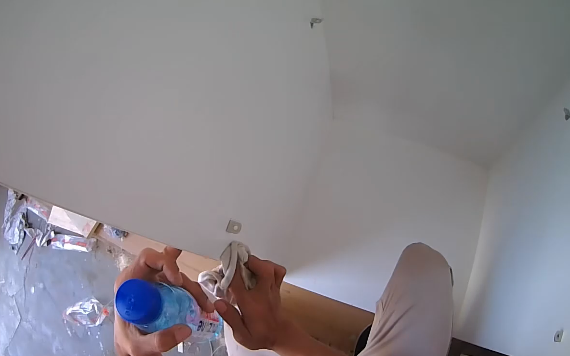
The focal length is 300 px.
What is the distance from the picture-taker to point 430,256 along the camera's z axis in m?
0.442

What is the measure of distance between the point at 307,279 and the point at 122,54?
125.8 cm

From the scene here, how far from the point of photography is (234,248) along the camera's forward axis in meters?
0.349

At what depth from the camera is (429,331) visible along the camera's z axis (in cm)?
38.5

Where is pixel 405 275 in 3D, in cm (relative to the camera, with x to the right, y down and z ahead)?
(20.2, 15.1, 44.3)

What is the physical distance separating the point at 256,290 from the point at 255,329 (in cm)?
5.5

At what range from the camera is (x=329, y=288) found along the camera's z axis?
658 millimetres

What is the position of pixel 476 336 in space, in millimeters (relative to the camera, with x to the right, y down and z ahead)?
(400, 291, 444)

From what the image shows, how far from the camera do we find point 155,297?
224 mm

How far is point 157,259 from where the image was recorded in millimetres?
260

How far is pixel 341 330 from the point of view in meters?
0.673

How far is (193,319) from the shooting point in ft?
0.973

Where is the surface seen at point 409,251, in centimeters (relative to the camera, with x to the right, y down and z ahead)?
(21.6, 11.7, 46.7)

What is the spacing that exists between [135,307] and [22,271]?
1.326 meters

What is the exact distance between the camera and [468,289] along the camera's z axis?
581 mm
